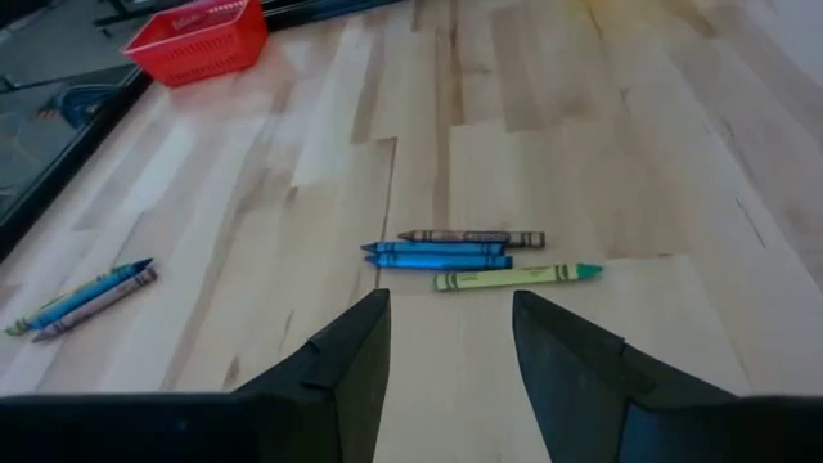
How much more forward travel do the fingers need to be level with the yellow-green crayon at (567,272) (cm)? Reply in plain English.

The forward offset of the yellow-green crayon at (567,272) from the gripper's fingertips along the gripper's axis is 11.0 centimeters.

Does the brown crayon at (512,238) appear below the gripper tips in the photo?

No.

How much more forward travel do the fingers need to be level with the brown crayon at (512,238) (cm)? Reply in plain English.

The forward offset of the brown crayon at (512,238) from the gripper's fingertips along the gripper's axis is 13.6 centimeters.

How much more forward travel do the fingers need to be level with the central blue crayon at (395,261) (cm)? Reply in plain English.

The forward offset of the central blue crayon at (395,261) from the gripper's fingertips along the gripper's axis is 14.0 centimeters.

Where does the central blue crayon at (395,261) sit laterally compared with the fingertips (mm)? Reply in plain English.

For the fingers to line up with the central blue crayon at (395,261), the hand should shift 23 millimeters left.

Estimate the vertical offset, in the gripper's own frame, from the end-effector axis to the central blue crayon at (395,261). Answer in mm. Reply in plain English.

The TCP, moving up or down in the end effector's frame to center on the central blue crayon at (395,261), needs to go 48 millimeters down.

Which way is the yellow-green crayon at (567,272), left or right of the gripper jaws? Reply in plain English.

The yellow-green crayon at (567,272) is positioned to the gripper's right.

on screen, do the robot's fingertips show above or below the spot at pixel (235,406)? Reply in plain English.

In the image, the robot's fingertips are above the spot at pixel (235,406).

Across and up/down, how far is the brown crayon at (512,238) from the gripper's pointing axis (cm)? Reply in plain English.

To line the gripper up with the brown crayon at (512,238) in its own frame, it should move 4.7 centimeters right and 3.1 centimeters down.

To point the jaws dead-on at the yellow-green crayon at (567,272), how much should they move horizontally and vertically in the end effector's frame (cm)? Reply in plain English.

The sideways and vertical offset from the gripper's axis to the yellow-green crayon at (567,272) is 7.3 centimeters right and 4.1 centimeters down.

